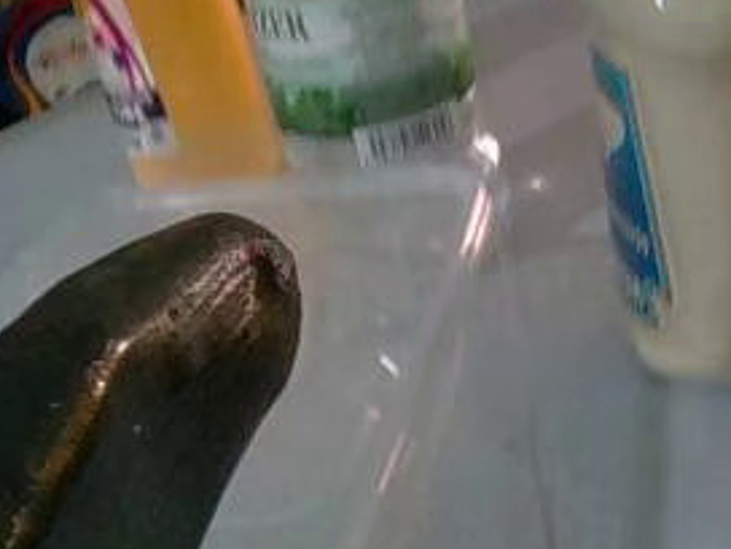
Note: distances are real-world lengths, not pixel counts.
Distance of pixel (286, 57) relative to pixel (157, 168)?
0.110 m.
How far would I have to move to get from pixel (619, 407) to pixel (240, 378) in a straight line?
0.176 m.
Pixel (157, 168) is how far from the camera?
0.391 m.
